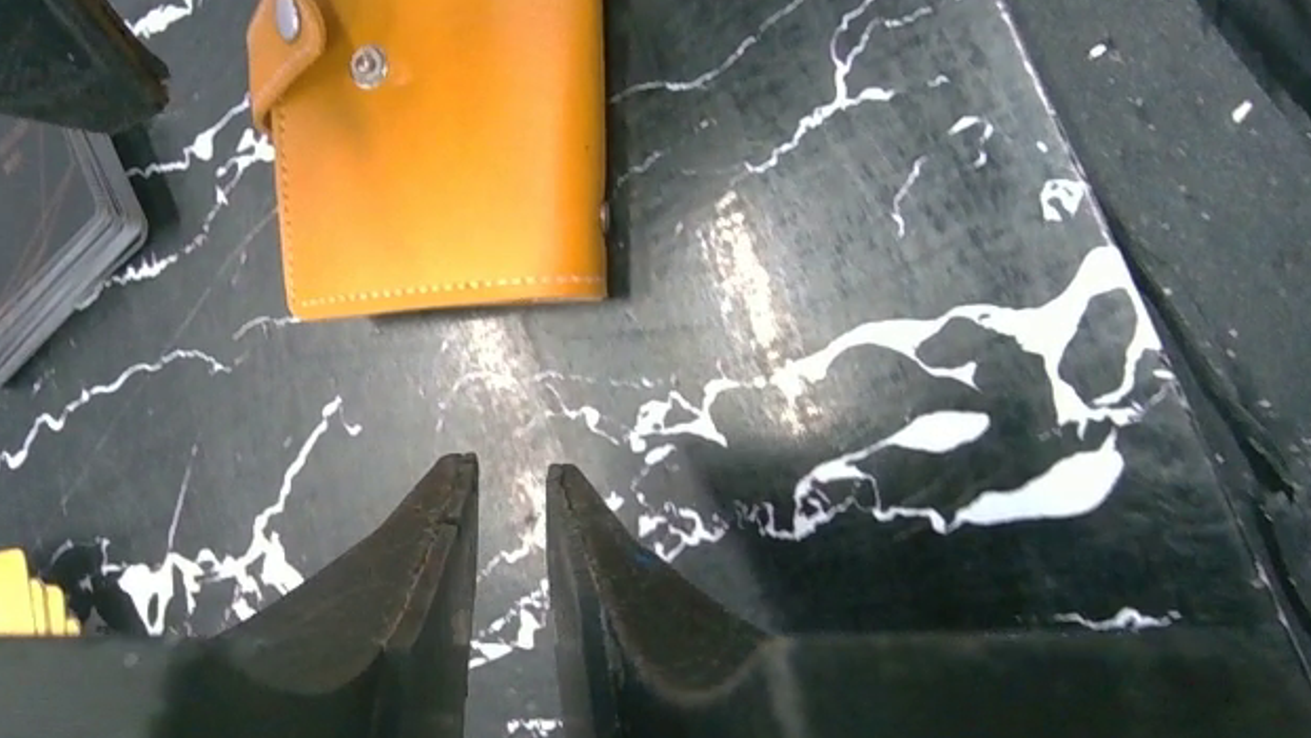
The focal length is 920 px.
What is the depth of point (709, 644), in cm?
7.6
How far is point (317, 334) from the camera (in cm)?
22.2
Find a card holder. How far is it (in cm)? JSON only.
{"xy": [422, 36], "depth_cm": 18.4}
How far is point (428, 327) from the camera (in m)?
0.207
